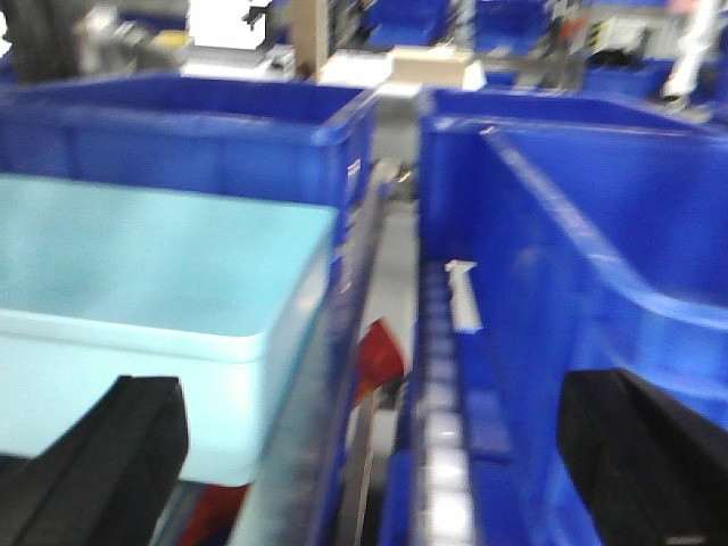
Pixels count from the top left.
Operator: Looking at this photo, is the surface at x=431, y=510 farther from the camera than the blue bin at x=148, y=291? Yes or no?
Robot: No.
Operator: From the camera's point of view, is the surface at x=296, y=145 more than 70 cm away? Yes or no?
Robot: No.
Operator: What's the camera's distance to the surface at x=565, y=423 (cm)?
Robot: 11.2
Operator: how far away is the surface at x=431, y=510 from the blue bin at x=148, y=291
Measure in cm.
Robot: 31.4
